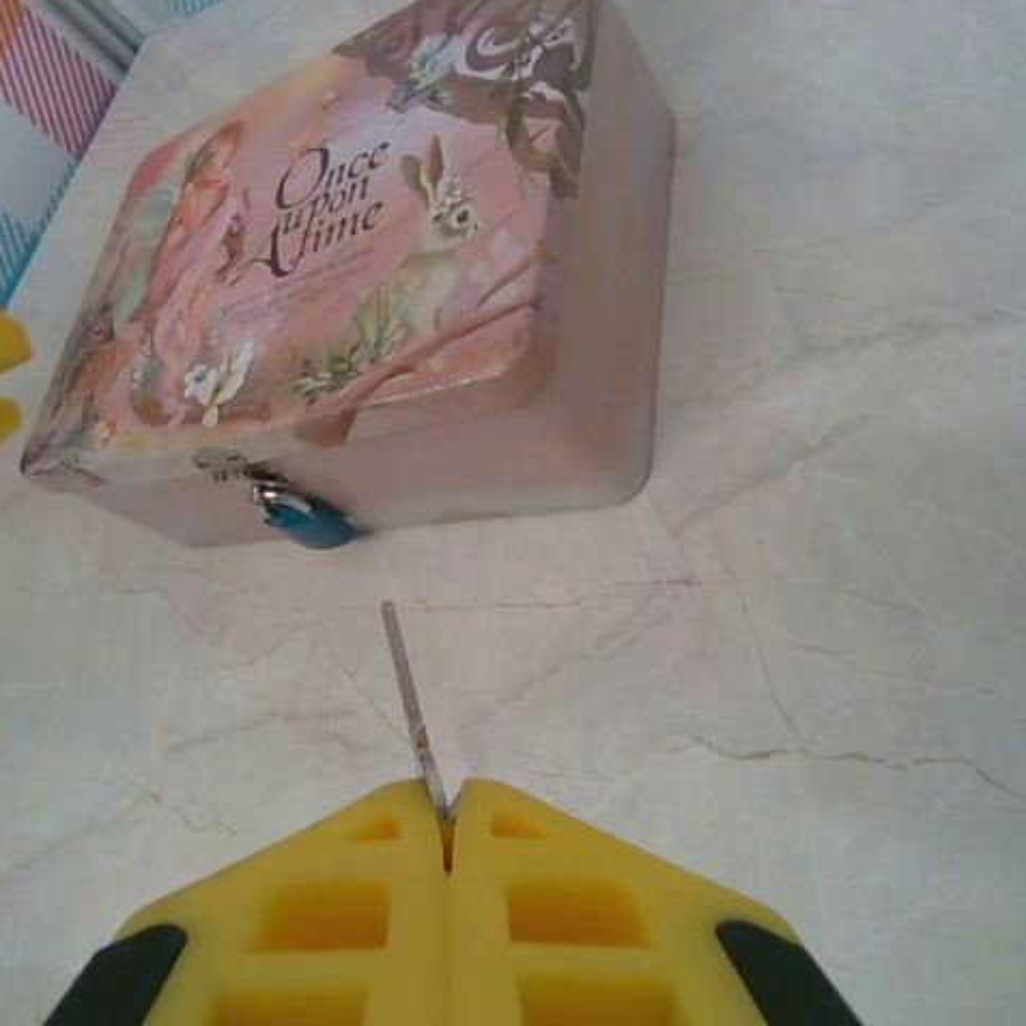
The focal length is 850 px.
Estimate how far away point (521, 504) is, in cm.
28.9
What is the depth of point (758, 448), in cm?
25.7
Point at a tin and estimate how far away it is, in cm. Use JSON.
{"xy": [403, 233], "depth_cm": 25.8}
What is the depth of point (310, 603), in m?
0.344
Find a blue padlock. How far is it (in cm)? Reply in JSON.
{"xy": [308, 517], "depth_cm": 30.9}
